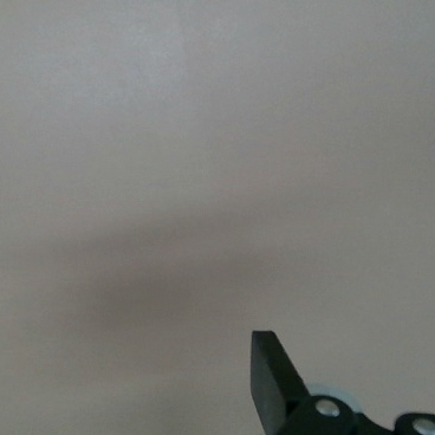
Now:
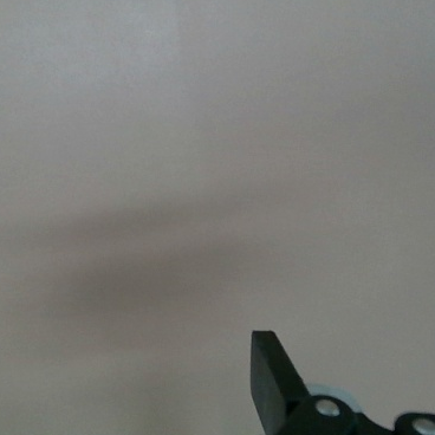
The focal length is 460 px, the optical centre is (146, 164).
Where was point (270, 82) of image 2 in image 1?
[280, 98]
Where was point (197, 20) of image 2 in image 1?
[204, 39]
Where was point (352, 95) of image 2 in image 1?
[367, 108]
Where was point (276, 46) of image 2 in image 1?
[285, 62]
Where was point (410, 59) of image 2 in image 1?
[427, 69]
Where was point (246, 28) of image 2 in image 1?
[254, 45]
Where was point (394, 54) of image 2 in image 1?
[409, 65]
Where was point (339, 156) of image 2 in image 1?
[357, 172]
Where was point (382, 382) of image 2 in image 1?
[414, 408]
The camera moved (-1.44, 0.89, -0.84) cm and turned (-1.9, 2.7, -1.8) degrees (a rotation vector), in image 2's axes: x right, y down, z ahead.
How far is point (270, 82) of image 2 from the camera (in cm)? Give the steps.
Same point in image 1: (280, 98)
Lens distortion: small
Corrected for the turn = (280, 98) rotated by (1.9, -2.7, 1.8) degrees = (260, 87)
Parallax in x = 260 - 270 = -10 px
Pixels from centre = 260 - 146 = 114 px
Depth = (focal length * move right - pixels from centre * move ahead) / parallax = (460 * (-1.44) - 114 * (-0.84)) / (-10) = (-662.4 - (-95.76)) / (-10) = -566.64 / (-10) = 56.7 cm
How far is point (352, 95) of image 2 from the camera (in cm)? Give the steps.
Same point in image 1: (367, 108)
Lens distortion: small
Corrected for the turn = (367, 108) rotated by (1.9, -2.7, 1.8) degrees = (344, 100)
Parallax in x = 344 - 352 = -8 px, too small to triangulate
Depth: about 57.8 cm
